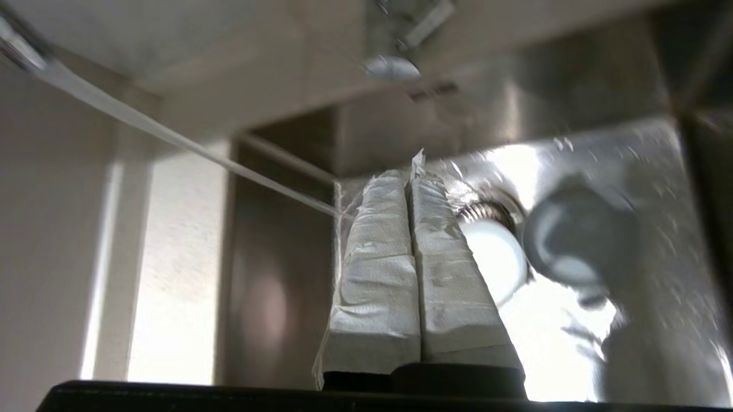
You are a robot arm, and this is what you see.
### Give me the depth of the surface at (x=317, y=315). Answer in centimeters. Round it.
58 centimeters

